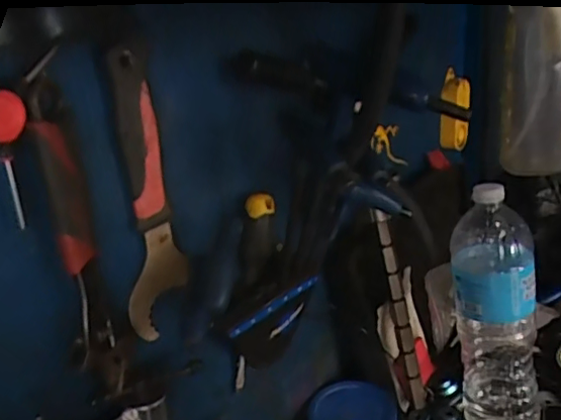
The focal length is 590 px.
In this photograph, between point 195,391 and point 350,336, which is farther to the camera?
point 350,336

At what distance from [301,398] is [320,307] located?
0.377ft

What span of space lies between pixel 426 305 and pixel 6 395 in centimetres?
55.7

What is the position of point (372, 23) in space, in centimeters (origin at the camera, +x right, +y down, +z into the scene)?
(6.1, -12.4, 39.2)

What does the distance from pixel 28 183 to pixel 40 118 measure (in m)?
0.044

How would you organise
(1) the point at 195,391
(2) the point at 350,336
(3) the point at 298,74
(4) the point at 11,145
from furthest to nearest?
(2) the point at 350,336 → (1) the point at 195,391 → (3) the point at 298,74 → (4) the point at 11,145

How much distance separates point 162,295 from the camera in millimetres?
526

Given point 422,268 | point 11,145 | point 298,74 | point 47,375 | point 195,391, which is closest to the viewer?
point 11,145

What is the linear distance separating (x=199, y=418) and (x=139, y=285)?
17.0cm

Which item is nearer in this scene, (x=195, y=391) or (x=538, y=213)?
(x=195, y=391)

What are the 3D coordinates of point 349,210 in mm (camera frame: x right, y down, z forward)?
(71, 1, 607)

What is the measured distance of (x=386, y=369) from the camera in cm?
73.4

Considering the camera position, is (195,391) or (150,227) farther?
(195,391)

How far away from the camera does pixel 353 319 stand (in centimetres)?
70.3

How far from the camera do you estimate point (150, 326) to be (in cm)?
51.6

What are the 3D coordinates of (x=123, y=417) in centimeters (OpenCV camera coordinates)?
(-12.7, 16.9, 49.0)

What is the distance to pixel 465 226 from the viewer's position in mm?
651

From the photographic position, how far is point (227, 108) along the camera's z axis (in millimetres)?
539

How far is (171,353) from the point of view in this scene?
1.718 ft

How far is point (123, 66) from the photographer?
44.3 centimetres

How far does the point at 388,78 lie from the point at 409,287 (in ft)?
1.290

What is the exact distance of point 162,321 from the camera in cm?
52.5

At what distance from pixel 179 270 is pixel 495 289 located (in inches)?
12.87
